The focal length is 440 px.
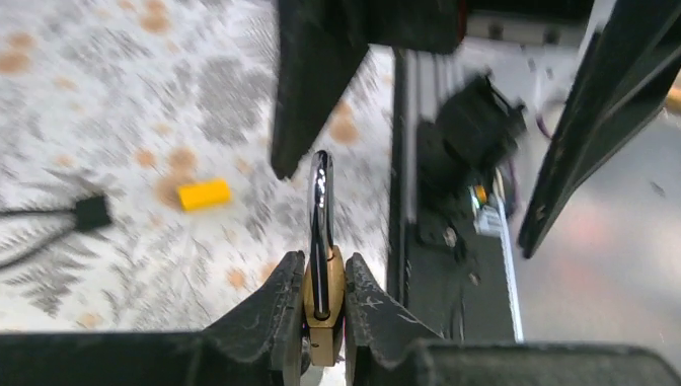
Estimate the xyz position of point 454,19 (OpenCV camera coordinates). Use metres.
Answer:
(0.042, -0.064, 0.163)

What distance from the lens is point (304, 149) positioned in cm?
16.3

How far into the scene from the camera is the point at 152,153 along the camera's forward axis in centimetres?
48.0

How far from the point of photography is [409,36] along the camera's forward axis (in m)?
0.18

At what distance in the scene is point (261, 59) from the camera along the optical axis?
61.0cm

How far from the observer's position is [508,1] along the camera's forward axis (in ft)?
0.54

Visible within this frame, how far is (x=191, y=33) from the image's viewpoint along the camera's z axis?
604 millimetres

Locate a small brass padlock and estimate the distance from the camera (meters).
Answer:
[323,304], 0.120 meters

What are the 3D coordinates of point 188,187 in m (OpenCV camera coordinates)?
(-0.158, -0.005, 0.450)

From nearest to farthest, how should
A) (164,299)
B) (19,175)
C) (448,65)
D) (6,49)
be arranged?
1. (164,299)
2. (19,175)
3. (6,49)
4. (448,65)

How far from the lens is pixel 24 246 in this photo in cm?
38.9

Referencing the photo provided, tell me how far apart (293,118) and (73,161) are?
0.40 m

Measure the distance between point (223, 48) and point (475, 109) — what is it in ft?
1.18

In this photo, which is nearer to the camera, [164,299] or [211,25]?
[164,299]

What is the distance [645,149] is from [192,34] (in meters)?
0.71

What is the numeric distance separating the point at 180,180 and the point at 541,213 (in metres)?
0.42

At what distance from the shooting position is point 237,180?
486mm

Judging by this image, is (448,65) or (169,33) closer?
(169,33)
